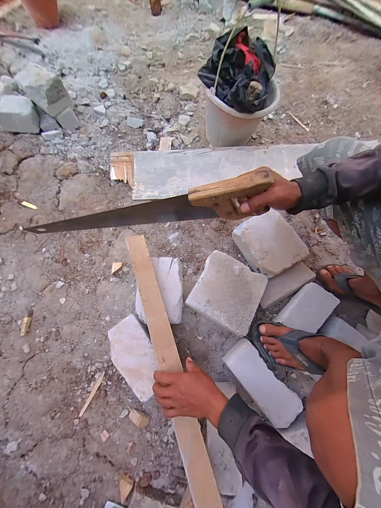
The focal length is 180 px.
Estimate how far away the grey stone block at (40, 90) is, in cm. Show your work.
Edge pixels: (25, 67), (64, 110)
Real size ≈ 25.1 cm
Apparent size = √((64 - 25)² + (110 - 67)²) = 58 px
Depth = focal length · real size / apparent size = 180 · 25.1 / 58 = 77.9 cm
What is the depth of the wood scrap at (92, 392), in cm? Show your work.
Edge pixels: (103, 371), (80, 417)
Real size ≈ 14.9 cm
Apparent size = √((103 - 80)² + (417 - 371)²) = 51 px
Depth = focal length · real size / apparent size = 180 · 14.9 / 51 = 52.6 cm
